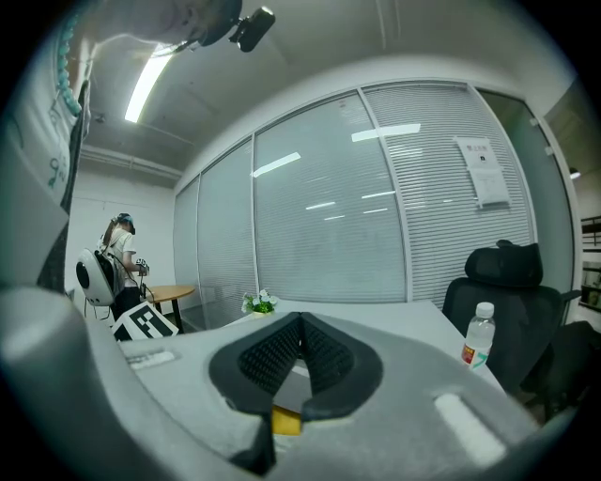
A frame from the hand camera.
Prompt: Given the spot at x=408, y=187 and the spot at x=256, y=289, return the one closer to the camera.
Response: the spot at x=408, y=187

Prompt: Need the farther of the spot at x=377, y=314 and the spot at x=269, y=231 from the camera.
Response: the spot at x=269, y=231

Prompt: What depth does the camera see the spot at x=310, y=278 at?
Response: 98.7 centimetres

Prompt: Find the depth of the spot at x=244, y=222.
Response: 129.4 centimetres

Prompt: Measure the straight-line distance from the spot at x=377, y=314 to the spot at x=428, y=199.
Response: 73.6 centimetres

Prompt: Could you work out the distance between the spot at x=310, y=278 and the spot at x=244, y=222?
Response: 81.4 centimetres

Prompt: Is the spot at x=428, y=199 nearer than 30 centimetres to the camera or not? Reply YES or NO.
Response: NO

